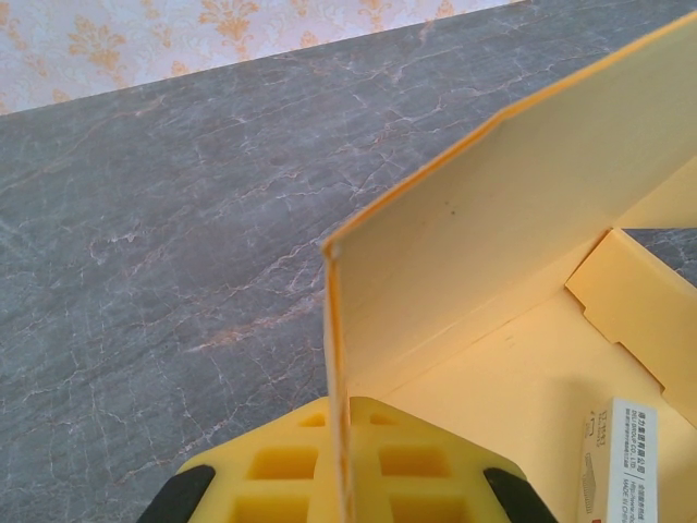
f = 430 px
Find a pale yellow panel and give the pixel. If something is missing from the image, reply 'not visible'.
x=512, y=381
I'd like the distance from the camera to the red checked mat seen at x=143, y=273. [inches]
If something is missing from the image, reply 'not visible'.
not visible
